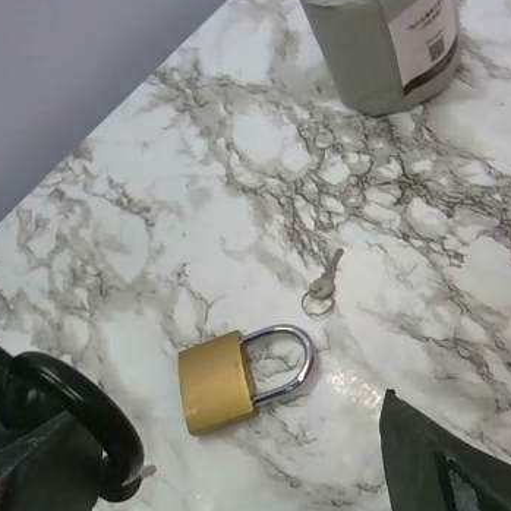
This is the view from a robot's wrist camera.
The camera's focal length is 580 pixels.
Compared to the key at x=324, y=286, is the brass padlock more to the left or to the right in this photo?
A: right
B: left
B
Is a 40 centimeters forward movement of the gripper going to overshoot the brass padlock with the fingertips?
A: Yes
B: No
A
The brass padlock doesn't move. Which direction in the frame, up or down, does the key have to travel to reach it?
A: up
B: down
B
